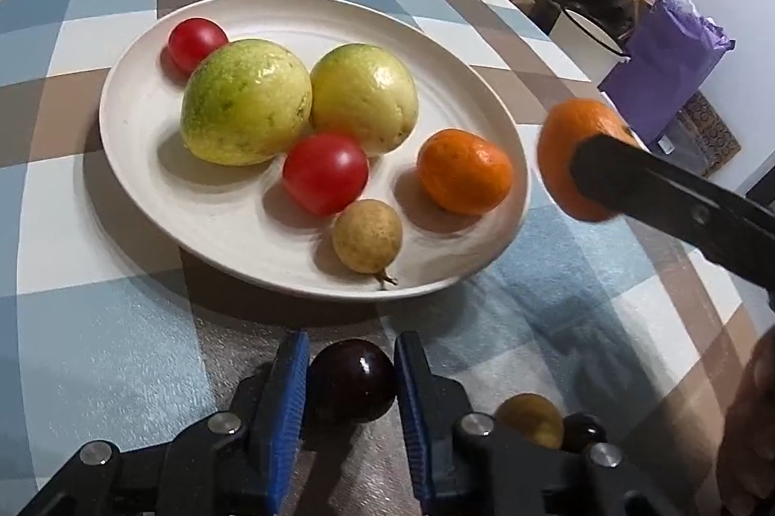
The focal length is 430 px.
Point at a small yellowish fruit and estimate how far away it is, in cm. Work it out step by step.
Location: (367, 237)
Opposite edges: (347, 268), (387, 204)
Apparent span = √((387 - 347)² + (268 - 204)²) = 75 px
Physical span ≈ 2.6 cm
Distance from the camera = focal length × physical span / apparent span = 430 × 2.6 / 75 = 14.9 cm
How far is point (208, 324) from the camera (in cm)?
13.5
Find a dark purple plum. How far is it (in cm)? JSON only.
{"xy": [351, 380], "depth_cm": 11.2}
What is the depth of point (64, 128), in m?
0.161
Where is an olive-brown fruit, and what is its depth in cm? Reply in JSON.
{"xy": [530, 419], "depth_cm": 12.0}
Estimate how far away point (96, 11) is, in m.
0.217
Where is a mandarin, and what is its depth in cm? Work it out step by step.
Location: (464, 172)
Opposite edges: (418, 152), (508, 196)
Apparent span = √((508 - 418)² + (196 - 152)²) = 100 px
Physical span ≈ 4.2 cm
Distance from the camera = focal length × physical span / apparent span = 430 × 4.2 / 100 = 18.1 cm
